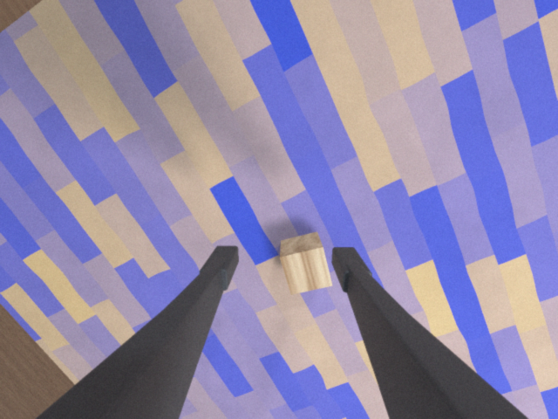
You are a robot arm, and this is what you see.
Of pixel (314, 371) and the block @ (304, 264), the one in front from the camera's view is the block @ (304, 264).
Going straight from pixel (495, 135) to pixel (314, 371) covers 25.7 cm.
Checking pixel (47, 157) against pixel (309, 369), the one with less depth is pixel (47, 157).
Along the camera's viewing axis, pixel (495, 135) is 17.2 cm out.
